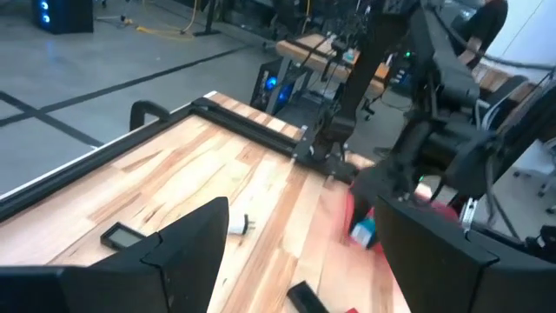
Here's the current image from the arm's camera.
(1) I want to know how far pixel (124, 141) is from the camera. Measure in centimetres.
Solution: ~58.9 cm
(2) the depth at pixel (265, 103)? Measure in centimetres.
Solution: ~269.3 cm
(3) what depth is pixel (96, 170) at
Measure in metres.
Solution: ~0.518 m
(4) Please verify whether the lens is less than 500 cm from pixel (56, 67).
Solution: Yes
